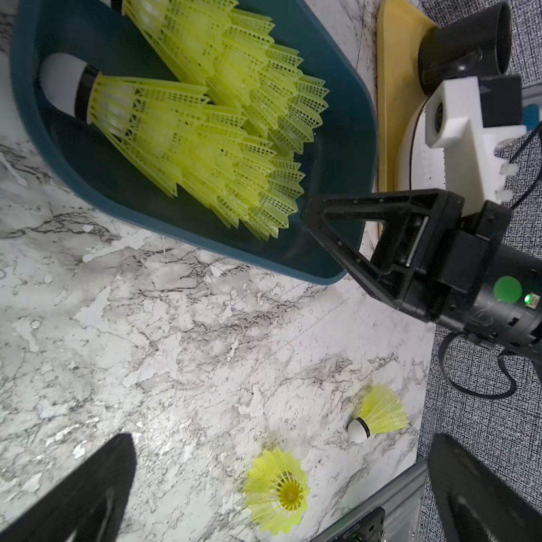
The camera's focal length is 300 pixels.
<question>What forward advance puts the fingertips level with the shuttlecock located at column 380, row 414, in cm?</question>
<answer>22.1</answer>
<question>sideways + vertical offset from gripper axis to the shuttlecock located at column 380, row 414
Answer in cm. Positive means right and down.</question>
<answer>(14.0, 24.9)</answer>
